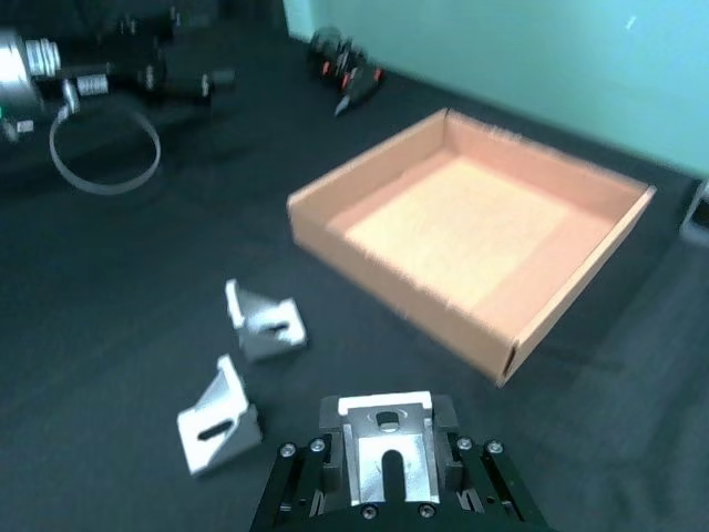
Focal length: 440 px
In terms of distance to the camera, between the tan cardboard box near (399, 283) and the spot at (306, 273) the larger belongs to the spot at (306, 273).
